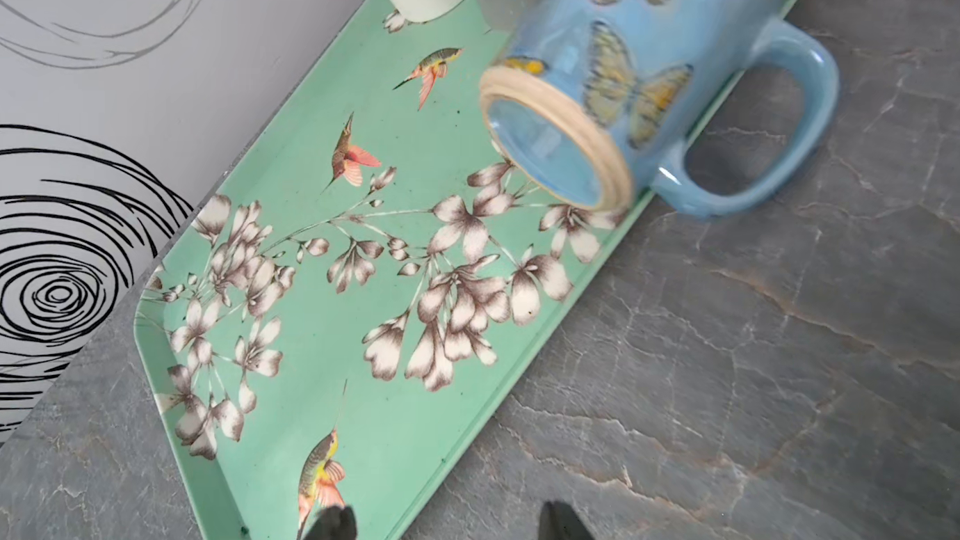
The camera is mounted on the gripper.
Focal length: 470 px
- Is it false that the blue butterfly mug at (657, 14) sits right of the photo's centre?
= no
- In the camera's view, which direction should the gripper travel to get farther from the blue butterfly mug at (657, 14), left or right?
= left
